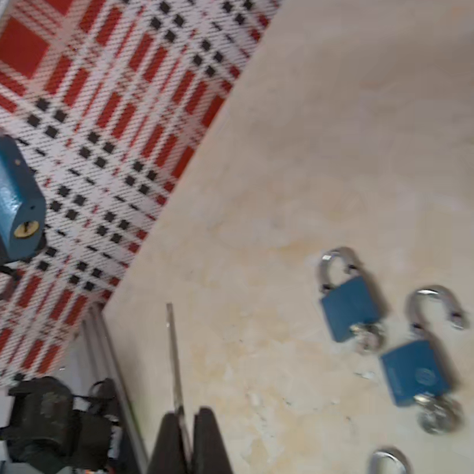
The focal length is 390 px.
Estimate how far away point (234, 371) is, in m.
0.421
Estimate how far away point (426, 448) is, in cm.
25.8
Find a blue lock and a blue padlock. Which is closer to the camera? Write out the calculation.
Blue lock: at (419, 385), depth ≈ 26.3 cm
Blue padlock: at (353, 315), depth ≈ 32.2 cm
Compare the depths: 26.3 < 32.2
Closer: blue lock
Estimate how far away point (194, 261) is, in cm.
57.9
